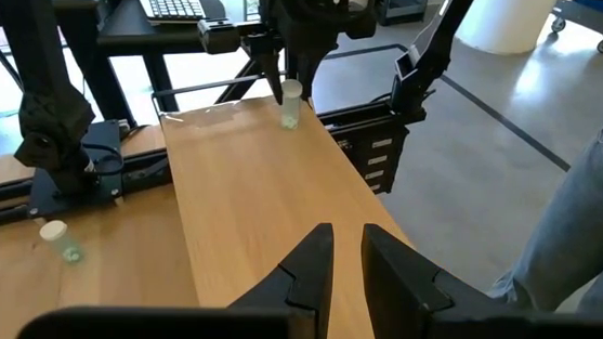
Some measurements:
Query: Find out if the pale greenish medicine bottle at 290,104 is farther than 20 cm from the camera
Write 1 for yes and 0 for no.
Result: 1
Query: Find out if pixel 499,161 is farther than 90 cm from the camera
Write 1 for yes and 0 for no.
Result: 1
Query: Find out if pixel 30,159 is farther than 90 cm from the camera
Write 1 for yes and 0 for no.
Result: 0
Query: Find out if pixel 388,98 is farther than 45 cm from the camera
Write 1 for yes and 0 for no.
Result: 1
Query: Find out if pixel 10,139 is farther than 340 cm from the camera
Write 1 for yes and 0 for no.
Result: 0
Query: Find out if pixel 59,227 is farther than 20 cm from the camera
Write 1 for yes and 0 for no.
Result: 1
